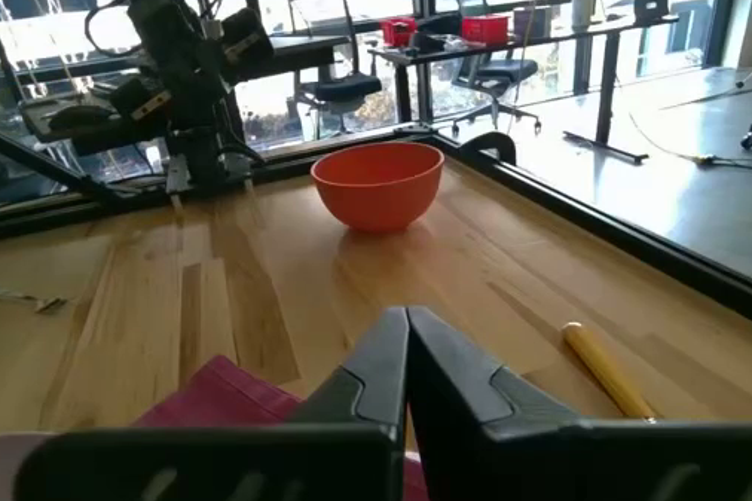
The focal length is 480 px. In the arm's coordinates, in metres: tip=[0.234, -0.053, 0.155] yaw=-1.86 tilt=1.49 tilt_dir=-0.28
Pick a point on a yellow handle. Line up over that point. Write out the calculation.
Yellow handle: pixel (587, 345)
Going straight down, the gripper lands: below the image
Offset right in the image ≈ 0.132 m
Offset up in the image ≈ 0.185 m
Image right, in the arm's axes = (cos(yaw), sin(yaw)) = (cos(-1.86), sin(-1.86)) = (-0.285, -0.958)
Image up, in the arm's axes = (-sin(yaw), cos(yaw)) = (0.958, -0.285)
Move = offset right × image right + offset up × image up = 0.132 × (-0.285, -0.958) + 0.185 × (0.958, -0.285) = (0.140, -0.179) m
Target = tip + move = (0.234, -0.053) + (0.140, -0.179) = (0.374, -0.232) m
Length of the move = √(0.140² + (-0.179)²) = 0.227 m
Lined up already (within 0.02 m)? 0.227 ≥ 0.02, so no
